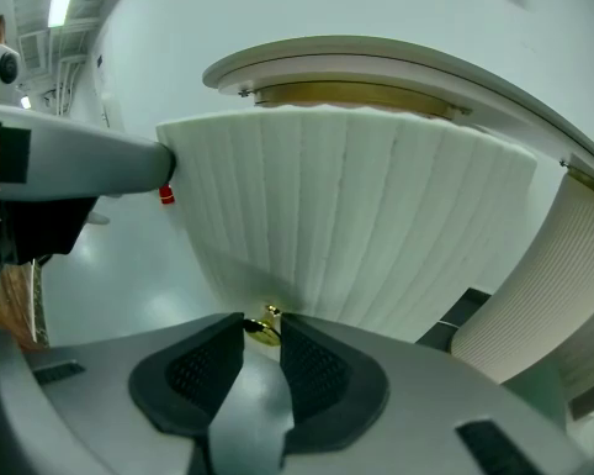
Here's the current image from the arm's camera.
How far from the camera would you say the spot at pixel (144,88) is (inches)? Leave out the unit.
38
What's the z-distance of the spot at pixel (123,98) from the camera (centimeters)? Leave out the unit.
117
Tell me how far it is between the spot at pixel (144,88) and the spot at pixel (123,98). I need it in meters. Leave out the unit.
0.67
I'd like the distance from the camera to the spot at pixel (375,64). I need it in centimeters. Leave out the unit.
12
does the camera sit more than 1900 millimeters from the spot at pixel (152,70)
No
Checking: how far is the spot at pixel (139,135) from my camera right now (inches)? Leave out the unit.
53
